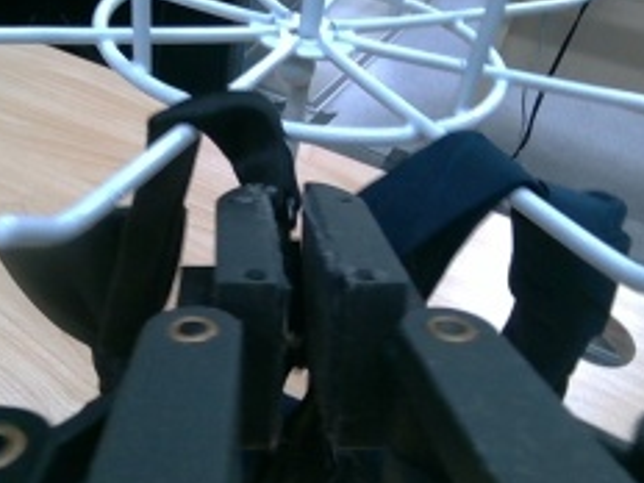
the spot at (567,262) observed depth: 11cm.
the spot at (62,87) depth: 48cm.
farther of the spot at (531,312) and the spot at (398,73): The spot at (398,73).
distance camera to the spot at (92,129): 44cm.
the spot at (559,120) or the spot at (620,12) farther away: The spot at (559,120).
